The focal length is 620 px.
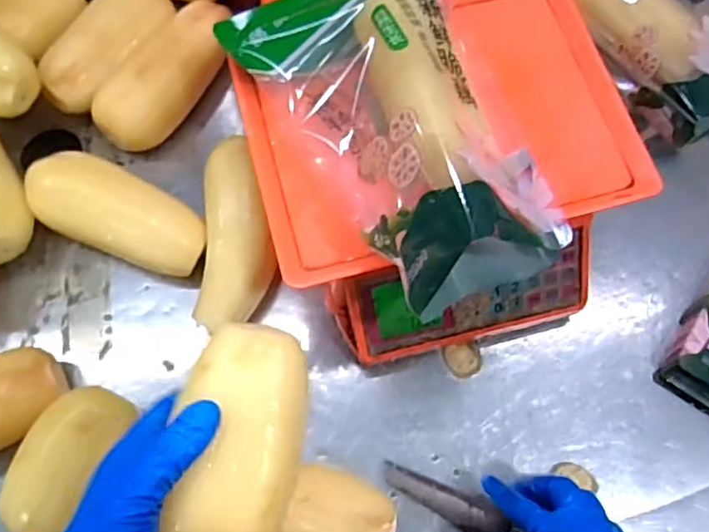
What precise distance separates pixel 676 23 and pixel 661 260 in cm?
22.3

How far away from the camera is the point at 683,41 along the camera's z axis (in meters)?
0.560

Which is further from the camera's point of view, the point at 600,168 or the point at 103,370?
the point at 103,370

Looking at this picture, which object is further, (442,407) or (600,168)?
(442,407)

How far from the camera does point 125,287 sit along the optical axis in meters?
0.581

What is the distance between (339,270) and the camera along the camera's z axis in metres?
0.450

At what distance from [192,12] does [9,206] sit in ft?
0.820

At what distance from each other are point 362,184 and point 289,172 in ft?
0.231

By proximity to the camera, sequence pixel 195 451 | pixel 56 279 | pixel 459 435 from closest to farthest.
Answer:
pixel 195 451 → pixel 459 435 → pixel 56 279

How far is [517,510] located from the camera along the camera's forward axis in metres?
0.436

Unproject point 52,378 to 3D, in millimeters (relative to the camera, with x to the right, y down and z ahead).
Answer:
(-244, 92, 523)

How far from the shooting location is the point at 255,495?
30.3 centimetres

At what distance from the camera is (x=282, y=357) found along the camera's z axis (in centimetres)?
32.5

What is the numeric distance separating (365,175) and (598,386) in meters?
0.288

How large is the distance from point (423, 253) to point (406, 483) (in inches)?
9.24

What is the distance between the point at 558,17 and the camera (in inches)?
20.77

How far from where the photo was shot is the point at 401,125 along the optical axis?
0.399 metres

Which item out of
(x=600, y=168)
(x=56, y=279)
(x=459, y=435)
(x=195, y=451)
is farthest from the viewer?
(x=56, y=279)

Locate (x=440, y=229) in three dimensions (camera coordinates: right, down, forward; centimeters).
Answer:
(5.2, -2.1, 36.8)

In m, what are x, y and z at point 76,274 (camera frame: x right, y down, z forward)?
(-0.252, 0.008, 0.588)

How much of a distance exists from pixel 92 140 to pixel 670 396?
0.597 m

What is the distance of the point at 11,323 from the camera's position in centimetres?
57.7
